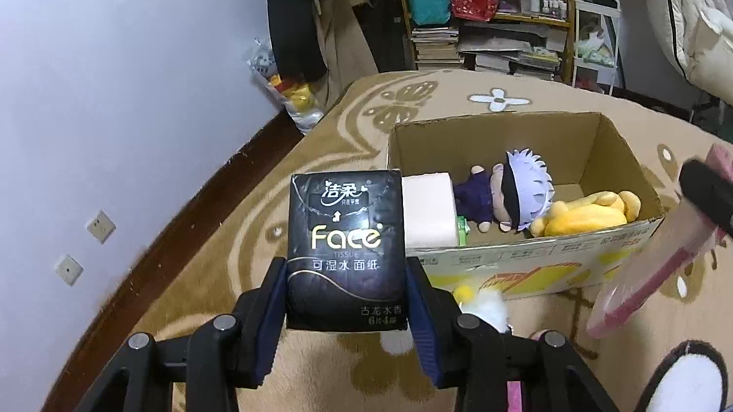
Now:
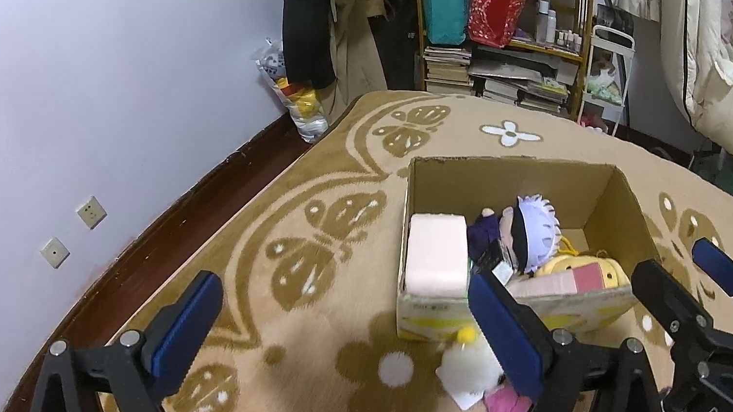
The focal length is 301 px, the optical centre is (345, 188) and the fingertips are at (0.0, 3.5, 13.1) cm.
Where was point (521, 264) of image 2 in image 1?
[514, 222]
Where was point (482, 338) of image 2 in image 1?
[480, 295]
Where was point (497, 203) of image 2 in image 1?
[487, 161]
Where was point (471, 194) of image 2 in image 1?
[458, 154]
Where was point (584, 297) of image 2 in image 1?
[580, 240]
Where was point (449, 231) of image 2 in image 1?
[433, 187]
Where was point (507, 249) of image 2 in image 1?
[499, 206]
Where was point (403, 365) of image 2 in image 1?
[404, 332]
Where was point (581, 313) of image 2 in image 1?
[581, 261]
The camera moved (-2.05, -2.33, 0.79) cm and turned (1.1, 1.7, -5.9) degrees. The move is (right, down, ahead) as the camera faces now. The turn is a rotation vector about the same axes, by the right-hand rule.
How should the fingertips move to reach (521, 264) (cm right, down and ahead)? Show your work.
In image 1: (514, 222)
Lens distortion: too large to triangulate
Depth by eye ≈ 26.9 cm
Right of the camera ≈ 18.4 cm
Down from the camera ≈ 8.1 cm
From the fingertips = (right, down, depth) - fingertips = (18.4, 8.1, 26.9) - (0.0, 3.5, 13.1) = (18.4, 4.6, 13.8) cm
Would the fingertips close on that exact spot? no
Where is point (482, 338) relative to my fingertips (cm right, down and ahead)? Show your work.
In image 1: (480, 295)
Lens distortion: too large to triangulate
Depth by eye ≈ 20.2 cm
Right of the camera ≈ 11.1 cm
Down from the camera ≈ 12.2 cm
From the fingertips = (right, down, depth) - fingertips = (11.1, 12.2, 20.2) - (0.0, 3.5, 13.1) = (11.1, 8.7, 7.1) cm
Would the fingertips close on that exact spot? no
